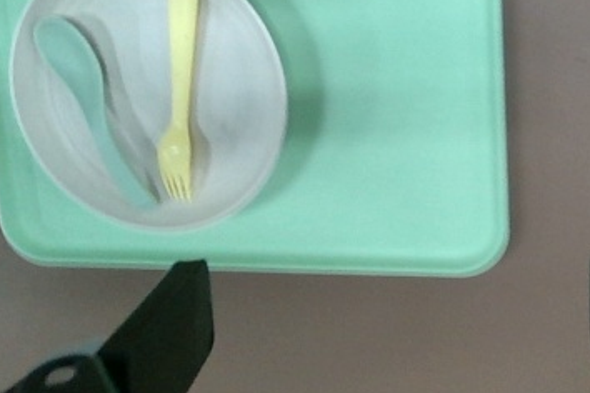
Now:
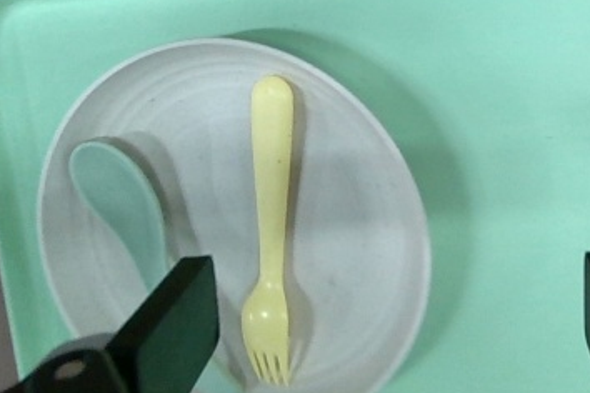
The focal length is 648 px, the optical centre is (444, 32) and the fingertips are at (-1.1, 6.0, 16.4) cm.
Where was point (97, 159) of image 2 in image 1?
[55, 31]
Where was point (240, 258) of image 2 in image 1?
[158, 108]
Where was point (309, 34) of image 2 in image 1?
out of view
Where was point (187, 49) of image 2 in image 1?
out of view
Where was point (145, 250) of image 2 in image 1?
[90, 101]
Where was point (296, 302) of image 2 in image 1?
[197, 141]
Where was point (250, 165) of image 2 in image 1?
[167, 40]
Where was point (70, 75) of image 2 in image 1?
out of view
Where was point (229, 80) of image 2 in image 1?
out of view
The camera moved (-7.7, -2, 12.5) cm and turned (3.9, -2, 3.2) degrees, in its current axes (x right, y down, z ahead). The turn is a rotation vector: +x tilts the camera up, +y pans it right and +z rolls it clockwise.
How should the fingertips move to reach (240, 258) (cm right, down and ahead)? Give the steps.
In image 1: (158, 108)
Lens distortion: small
Without the rotation = (158, 108) rotated by (-3.9, 2, -3.2) degrees = (187, 167)
Shift in y = 167 - 258 = -91 px
Pixels from centre = 167 - 32 = 135 px
Depth = (focal length * move down - pixels from centre * move ahead) / shift = (648 * (-2) - 135 * 12.5) / (-91) = (-1296 - 1687.5) / (-91) = -2983.5 / (-91) = 32.8 cm
Right of the camera = (x - centre x) * depth / focal length = (240 - 444) * 32.8 / 648 = -10.3 cm
Down from the camera = (y - centre y) * depth / focal length = (258 - 32) * 32.8 / 648 = 11.4 cm
From the fingertips = (right, down, depth) - fingertips = (-10.3, 11.4, 32.8) - (-1.1, 6.0, 16.4) = (-9.2, 5.4, 16.4) cm
Between the fingers? no
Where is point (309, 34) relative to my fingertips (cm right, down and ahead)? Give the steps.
In image 1: out of view, so can't triangulate
Estimated depth: about 31.0 cm
Right of the camera = (x - centre x) * depth / focal length = (309 - 444) * 31.0 / 648 = -6.5 cm
Down from the camera = (y - centre y) * depth / focal length = (34 - 32) * 31.0 / 648 = 0.1 cm
From the fingertips = (right, down, depth) - fingertips = (-6.5, 0.1, 31.0) - (-1.1, 6.0, 16.4) = (-5.4, -5.9, 14.6) cm
Between the fingers? no
